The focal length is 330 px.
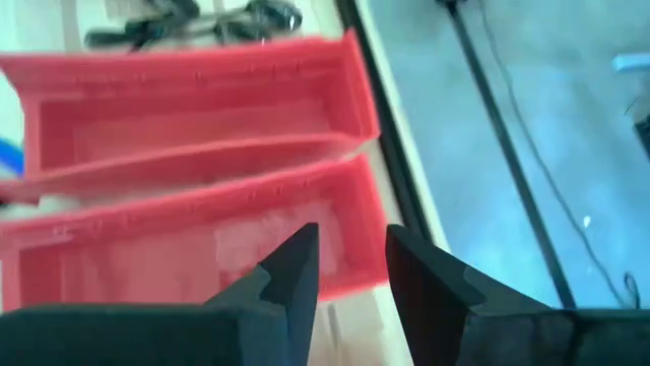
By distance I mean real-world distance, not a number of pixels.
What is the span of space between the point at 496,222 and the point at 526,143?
468 mm

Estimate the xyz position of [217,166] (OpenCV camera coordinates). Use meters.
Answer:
(-0.093, -0.013, 0.290)

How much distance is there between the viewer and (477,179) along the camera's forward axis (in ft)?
5.110

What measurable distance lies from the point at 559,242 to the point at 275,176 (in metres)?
1.777

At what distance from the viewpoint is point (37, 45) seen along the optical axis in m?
0.351

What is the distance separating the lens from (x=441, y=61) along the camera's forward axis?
1686mm

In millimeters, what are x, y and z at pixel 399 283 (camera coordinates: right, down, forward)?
(21, 28, 92)

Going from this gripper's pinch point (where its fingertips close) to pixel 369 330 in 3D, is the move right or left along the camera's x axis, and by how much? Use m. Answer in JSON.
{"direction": "right", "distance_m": 0.035}

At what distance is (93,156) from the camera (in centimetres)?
33.0

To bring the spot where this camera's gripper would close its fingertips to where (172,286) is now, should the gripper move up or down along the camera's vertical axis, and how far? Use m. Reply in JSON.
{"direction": "down", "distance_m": 0.081}

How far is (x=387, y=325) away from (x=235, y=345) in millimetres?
334

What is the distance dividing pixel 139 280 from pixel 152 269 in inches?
0.55

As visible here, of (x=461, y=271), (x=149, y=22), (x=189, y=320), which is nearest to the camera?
(x=189, y=320)

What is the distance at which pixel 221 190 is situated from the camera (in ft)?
0.831

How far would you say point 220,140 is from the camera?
35.5 centimetres

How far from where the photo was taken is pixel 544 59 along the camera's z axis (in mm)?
1834

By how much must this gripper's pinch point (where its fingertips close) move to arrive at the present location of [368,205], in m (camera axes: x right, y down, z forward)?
(0.026, 0.002, 0.160)

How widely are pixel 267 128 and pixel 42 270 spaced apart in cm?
23.6

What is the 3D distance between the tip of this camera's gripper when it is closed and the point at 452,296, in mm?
48

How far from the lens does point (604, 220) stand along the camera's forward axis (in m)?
1.648

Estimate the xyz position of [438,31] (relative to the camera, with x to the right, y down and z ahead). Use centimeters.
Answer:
(60.7, -79.1, 173.7)

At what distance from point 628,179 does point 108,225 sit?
91.27 inches

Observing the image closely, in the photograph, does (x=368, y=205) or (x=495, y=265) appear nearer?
(x=368, y=205)

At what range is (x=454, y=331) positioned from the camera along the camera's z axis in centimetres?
6.3

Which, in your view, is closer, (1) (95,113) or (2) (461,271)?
(2) (461,271)

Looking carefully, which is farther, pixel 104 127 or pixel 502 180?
pixel 502 180

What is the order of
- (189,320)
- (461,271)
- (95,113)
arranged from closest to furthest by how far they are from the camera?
(189,320) → (461,271) → (95,113)
